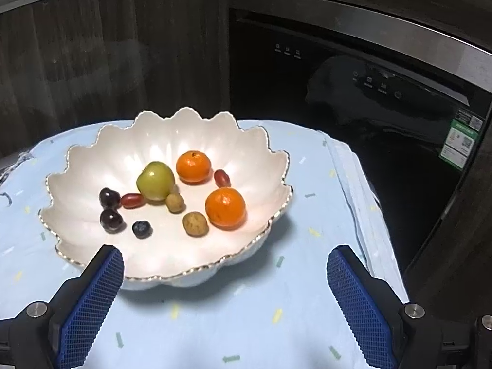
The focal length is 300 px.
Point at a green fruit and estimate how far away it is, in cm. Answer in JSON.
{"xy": [157, 180], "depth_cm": 35.0}
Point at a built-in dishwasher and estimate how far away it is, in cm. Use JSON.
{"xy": [395, 88], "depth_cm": 39.3}
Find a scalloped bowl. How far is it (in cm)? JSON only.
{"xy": [171, 257], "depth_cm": 30.2}
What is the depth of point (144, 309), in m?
0.26
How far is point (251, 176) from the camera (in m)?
0.38
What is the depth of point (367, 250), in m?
0.29
